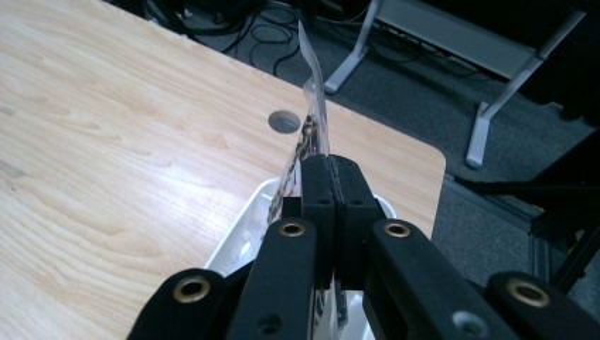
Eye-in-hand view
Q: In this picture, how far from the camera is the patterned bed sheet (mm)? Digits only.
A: no patterned bed sheet in this image
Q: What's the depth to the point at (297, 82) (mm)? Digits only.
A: 1437
